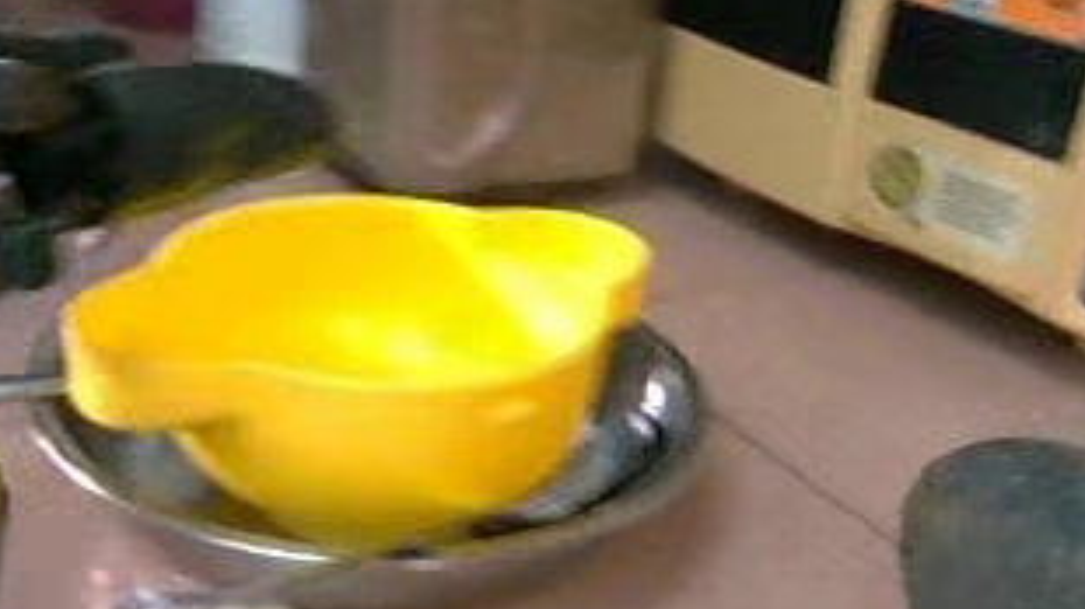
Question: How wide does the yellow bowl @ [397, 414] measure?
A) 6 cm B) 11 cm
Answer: B)

